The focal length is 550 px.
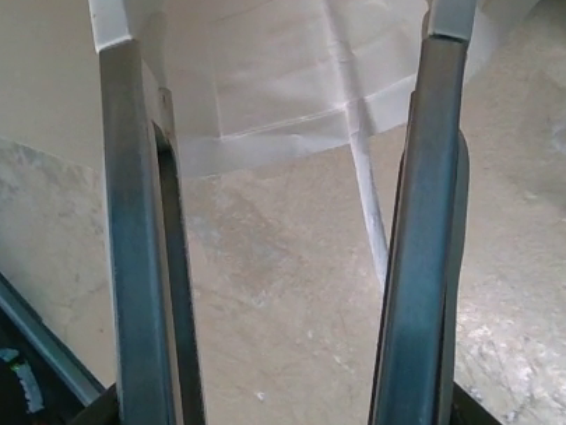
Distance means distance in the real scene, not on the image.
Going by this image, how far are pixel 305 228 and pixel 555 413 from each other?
0.361 feet

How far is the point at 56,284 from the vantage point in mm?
368

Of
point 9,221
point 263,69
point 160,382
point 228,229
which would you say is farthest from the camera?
point 9,221

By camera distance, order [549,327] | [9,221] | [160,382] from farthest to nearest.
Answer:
[9,221] > [549,327] > [160,382]

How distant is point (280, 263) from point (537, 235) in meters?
0.11

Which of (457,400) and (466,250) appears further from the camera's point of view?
(466,250)

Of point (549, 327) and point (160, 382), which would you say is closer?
point (160, 382)

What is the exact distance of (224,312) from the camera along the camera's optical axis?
0.27 metres

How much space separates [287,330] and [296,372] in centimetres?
2.0

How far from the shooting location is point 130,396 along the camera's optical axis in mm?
73

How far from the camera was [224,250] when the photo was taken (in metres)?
0.26

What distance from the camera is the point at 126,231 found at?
78 millimetres

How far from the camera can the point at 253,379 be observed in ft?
0.86

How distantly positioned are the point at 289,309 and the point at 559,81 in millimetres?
138

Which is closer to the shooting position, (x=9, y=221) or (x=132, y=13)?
(x=132, y=13)

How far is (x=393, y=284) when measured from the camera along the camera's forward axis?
7.5 cm

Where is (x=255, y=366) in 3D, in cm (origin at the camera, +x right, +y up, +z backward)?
(-1.3, -7.4, -26.1)

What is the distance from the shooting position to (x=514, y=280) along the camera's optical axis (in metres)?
0.18

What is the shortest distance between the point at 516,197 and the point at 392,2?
0.250 feet

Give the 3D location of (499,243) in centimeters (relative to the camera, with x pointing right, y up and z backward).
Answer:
(7.0, -1.0, -17.8)

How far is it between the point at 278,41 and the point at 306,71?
0.61 inches

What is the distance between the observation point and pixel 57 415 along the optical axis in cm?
38.8

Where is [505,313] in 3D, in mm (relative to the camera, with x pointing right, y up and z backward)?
(73, -33, -181)
